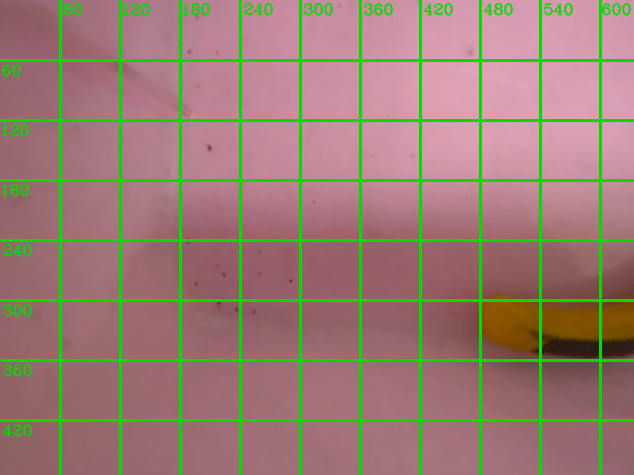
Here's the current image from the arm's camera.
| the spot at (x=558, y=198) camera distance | 10.3 centimeters. |
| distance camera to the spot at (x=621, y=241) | 10.6 centimeters. |
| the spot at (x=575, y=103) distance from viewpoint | 10.0 centimeters. |
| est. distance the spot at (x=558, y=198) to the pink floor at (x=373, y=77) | 5.8 centimeters. |
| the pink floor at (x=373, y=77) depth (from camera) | 9.6 centimeters. |
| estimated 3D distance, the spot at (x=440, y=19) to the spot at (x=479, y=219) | 4.9 centimeters. |
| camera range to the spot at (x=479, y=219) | 10.3 centimeters. |
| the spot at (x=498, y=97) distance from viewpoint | 9.8 centimeters. |
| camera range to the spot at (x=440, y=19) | 9.5 centimeters. |
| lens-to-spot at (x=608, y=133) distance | 10.2 centimeters. |
